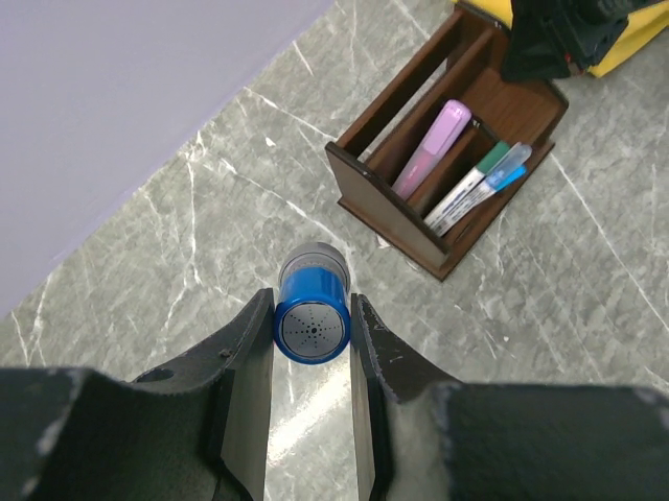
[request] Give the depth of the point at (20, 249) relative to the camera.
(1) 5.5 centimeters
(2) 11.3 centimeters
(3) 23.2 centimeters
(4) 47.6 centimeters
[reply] 4
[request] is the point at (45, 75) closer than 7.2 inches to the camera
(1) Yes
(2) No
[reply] 2
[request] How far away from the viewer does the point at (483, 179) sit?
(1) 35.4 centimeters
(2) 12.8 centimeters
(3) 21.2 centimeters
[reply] 1
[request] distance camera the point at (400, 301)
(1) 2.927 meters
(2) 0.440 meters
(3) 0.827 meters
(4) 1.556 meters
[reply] 2
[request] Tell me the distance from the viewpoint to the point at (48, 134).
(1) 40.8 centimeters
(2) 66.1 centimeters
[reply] 1
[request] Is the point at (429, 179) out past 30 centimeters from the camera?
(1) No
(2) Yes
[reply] 2
